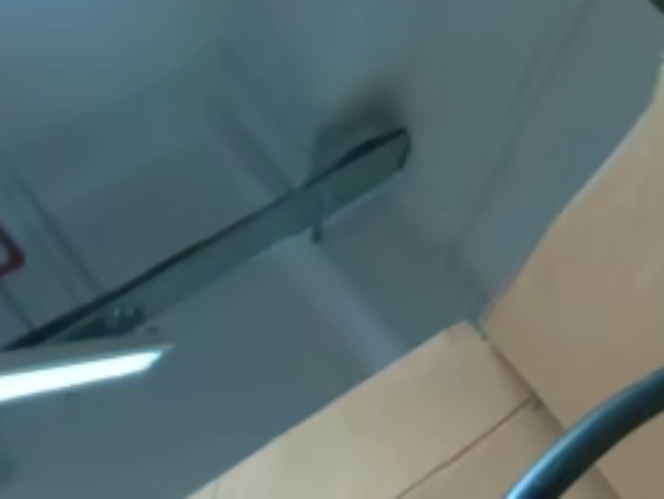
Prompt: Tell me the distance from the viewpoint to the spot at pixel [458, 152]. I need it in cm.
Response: 309.0

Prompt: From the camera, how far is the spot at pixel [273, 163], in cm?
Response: 315.6

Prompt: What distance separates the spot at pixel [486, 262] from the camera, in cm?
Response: 321.0

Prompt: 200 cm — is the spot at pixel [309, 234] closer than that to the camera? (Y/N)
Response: N

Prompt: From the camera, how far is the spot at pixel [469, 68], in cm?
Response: 286.5

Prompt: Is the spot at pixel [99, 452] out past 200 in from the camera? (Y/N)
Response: N

